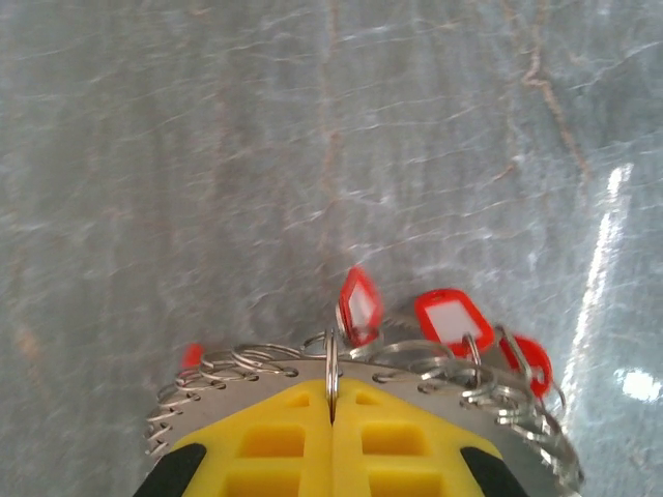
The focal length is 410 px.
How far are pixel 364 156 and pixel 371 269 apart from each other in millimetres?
51

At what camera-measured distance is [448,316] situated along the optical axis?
16.5 cm

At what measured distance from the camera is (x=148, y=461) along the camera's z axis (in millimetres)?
199

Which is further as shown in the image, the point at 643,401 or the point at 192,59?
the point at 192,59

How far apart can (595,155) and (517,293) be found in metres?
0.066

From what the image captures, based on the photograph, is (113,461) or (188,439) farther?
(113,461)

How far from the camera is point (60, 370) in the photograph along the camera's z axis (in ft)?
0.686

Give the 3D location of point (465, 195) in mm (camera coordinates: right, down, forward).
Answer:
(61, -24, 177)

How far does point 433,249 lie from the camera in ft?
0.587

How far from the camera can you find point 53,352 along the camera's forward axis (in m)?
0.210

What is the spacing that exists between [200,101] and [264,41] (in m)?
0.043

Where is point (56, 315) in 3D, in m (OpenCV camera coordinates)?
(-0.141, 0.034, 0.211)

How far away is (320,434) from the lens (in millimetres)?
67

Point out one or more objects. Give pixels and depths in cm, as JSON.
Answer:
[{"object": "keys", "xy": [445, 316], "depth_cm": 16.5}]

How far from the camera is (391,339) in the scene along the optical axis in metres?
0.180

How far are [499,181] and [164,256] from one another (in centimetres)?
16.0

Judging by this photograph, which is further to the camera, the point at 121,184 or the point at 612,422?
the point at 121,184

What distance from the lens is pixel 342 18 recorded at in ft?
0.619
